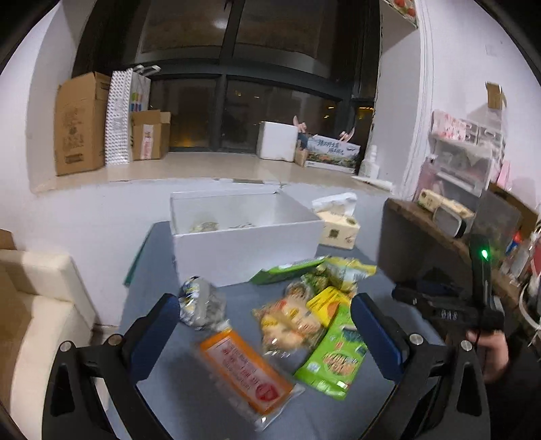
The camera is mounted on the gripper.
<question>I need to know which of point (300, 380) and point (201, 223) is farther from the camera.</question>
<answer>point (201, 223)</answer>
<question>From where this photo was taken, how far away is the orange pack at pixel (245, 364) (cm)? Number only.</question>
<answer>22.3</answer>
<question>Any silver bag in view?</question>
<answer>Yes</answer>
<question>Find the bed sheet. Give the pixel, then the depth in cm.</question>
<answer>Not found</answer>
